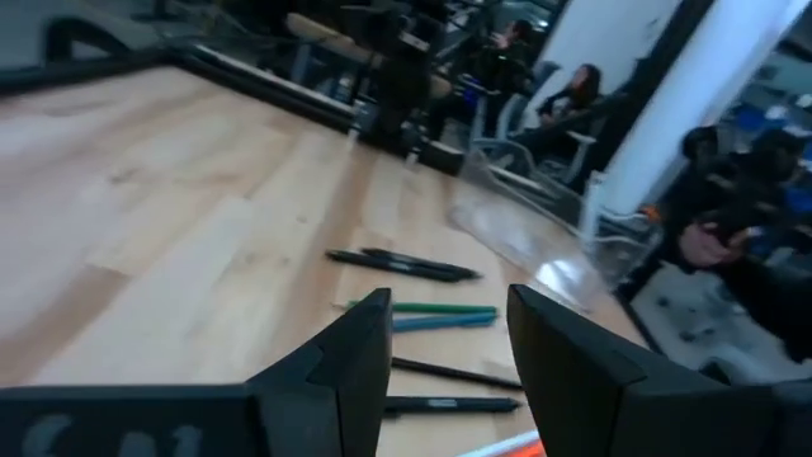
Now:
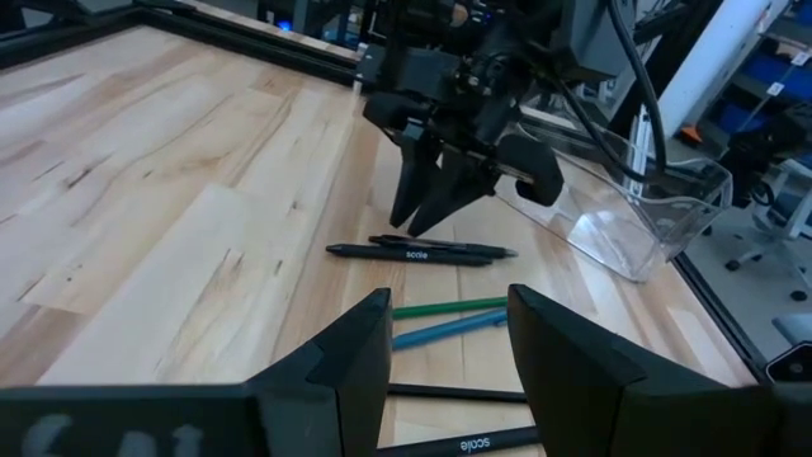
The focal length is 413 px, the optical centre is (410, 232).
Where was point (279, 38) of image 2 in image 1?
[288, 89]
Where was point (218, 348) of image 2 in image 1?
[238, 313]
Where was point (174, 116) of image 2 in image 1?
[199, 139]
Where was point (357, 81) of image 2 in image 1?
[352, 130]
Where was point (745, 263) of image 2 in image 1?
[699, 336]
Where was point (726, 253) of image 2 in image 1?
[680, 324]
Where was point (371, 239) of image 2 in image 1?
[362, 250]
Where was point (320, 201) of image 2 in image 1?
[320, 218]
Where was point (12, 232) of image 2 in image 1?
[73, 210]
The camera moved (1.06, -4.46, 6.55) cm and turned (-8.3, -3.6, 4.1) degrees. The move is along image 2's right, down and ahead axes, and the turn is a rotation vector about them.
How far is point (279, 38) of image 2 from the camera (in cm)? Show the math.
Same point in image 1: (288, 89)
Lens distortion: small
Without the rotation = (288, 89) rotated by (8.3, 3.6, -4.1) degrees = (297, 30)
Disparity in x = 297 - 279 = 18 px
Pixels from centre = 297 - 410 = -113 px
Depth = (focal length × move right - pixels from centre × move ahead) / disparity = (413 × 1.06 - (-113) × 6.55) / 18 = (437.78 - (-740.15)) / 18 = 1177.93 / 18 = 65.4 cm
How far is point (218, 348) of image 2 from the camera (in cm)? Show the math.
Same point in image 1: (238, 313)
Lens distortion: small
Without the rotation = (238, 313) rotated by (8.3, 3.6, -4.1) degrees = (275, 262)
Disparity in y = 262 - 348 = -86 px
Pixels from centre = 262 - 232 = 30 px
Depth = (focal length × move down - pixels from centre × move ahead) / disparity = (413 × (-4.46) - 30 × 6.55) / (-86) = (-1841.98 - 196.5) / (-86) = -2038.48 / (-86) = 23.7 cm
